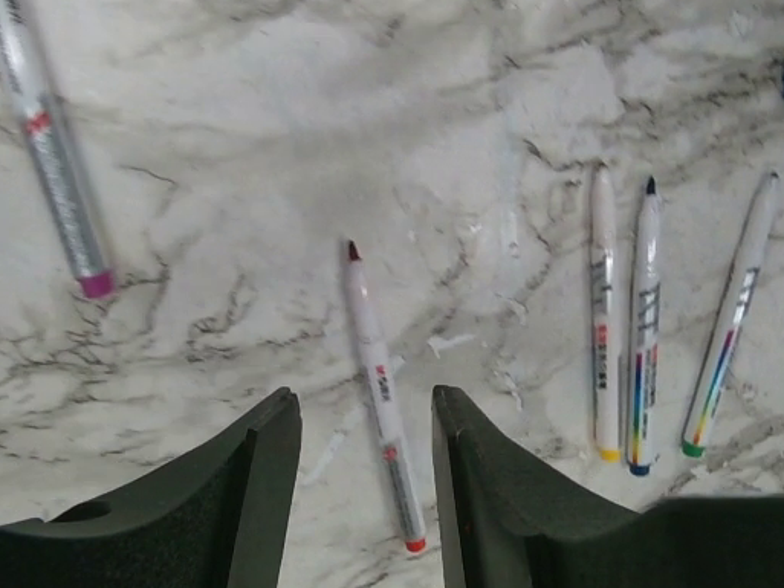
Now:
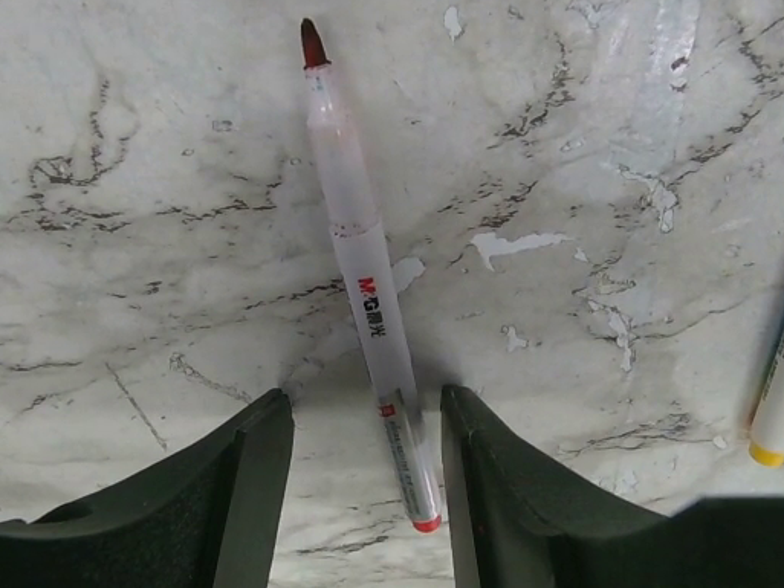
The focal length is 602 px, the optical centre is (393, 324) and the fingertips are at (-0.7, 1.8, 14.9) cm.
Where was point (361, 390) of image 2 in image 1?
[369, 448]
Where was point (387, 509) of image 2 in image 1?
[386, 546]
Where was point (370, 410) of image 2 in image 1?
[376, 462]
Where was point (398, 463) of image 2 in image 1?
[397, 495]
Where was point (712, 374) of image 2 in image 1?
[567, 408]
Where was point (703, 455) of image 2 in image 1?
[576, 467]
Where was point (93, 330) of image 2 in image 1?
[205, 427]
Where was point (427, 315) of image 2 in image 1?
[407, 390]
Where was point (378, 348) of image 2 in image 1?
[386, 409]
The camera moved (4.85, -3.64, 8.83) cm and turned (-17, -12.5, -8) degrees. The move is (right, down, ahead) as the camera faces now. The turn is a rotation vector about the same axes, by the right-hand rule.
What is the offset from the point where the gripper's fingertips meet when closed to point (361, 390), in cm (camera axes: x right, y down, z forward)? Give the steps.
Same point in image 1: (369, 448)
Lens distortion: small
Corrected for the turn = (369, 448) rotated by (17, 12.5, 8) degrees = (497, 273)
Shift in x = 497 − 361 = 136 px
Pixels from centre = 497 − 393 = 104 px
Depth = (focal length × move right − pixels from centre × move ahead) ÷ shift = (602 × 4.85 − 104 × 8.83) ÷ 136 = (2919.7 − 918.32) ÷ 136 = 2001.38 ÷ 136 = 14.7 cm
Right of the camera = (x − centre x) × depth ÷ focal length = (361 − 393) × 14.7 ÷ 602 = -0.8 cm
Down from the camera = (y − centre y) × depth ÷ focal length = (390 − 324) × 14.7 ÷ 602 = 1.6 cm
Offset = (right, down, depth) − fingertips = (-0.8, 1.6, 14.7) − (-0.7, 1.8, 14.9) = (-0.1, -0.2, -0.2) cm
Would closing now pinch that exact spot? yes
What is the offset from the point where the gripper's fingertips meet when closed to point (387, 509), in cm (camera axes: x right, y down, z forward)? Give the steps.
Same point in image 1: (386, 546)
Lens distortion: small
Corrected for the turn = (386, 546) rotated by (17, 12.5, 8) degrees = (498, 366)
Shift in y = 366 − 509 = -143 px
Pixels from centre = 366 − 324 = 42 px
Depth = (focal length × move down − pixels from centre × move ahead) ÷ shift = (602 × (-3.64) − 42 × 8.83) ÷ (-143) = (-2191.28 − 370.86) ÷ (-143) = -2562.14 ÷ (-143) = 17.9 cm
Right of the camera = (x − centre x) × depth ÷ focal length = (387 − 393) × 17.9 ÷ 602 = -0.2 cm
Down from the camera = (y − centre y) × depth ÷ focal length = (509 − 324) × 17.9 ÷ 602 = 5.5 cm
Offset = (right, down, depth) − fingertips = (-0.2, 5.5, 17.9) − (-0.7, 1.8, 14.9) = (0.5, 3.7, 3.0) cm
Would closing now pinch that exact spot? no
